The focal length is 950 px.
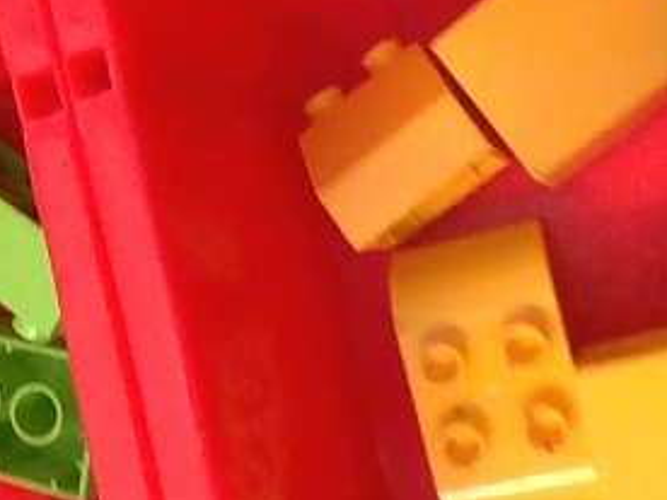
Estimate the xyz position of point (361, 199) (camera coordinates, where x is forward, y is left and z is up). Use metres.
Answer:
(0.177, -0.005, 0.009)

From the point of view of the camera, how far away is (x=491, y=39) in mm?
167

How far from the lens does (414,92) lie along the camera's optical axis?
0.575 feet

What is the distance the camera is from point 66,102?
14.4 cm

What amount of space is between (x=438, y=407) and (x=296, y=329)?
0.03m

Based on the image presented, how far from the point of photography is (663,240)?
7.50 inches

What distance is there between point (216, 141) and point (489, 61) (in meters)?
0.05

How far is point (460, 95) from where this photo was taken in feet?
0.57

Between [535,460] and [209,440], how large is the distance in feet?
0.22

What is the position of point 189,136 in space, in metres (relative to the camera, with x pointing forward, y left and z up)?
(0.156, 0.023, 0.019)

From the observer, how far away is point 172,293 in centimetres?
14.0

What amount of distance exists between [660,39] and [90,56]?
94mm

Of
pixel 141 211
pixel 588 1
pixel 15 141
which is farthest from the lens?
pixel 15 141

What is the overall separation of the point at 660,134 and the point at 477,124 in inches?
1.70

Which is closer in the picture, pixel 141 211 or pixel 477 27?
pixel 141 211

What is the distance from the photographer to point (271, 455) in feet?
0.52

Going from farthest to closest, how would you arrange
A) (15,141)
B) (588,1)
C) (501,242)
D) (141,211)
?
(15,141)
(501,242)
(588,1)
(141,211)

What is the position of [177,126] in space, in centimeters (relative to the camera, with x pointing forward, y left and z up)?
(15.3, 2.5, 2.0)

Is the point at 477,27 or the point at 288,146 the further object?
the point at 288,146

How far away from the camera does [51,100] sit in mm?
146

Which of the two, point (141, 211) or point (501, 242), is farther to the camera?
point (501, 242)

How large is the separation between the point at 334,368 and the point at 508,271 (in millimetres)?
41

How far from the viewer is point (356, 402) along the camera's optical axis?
201 millimetres
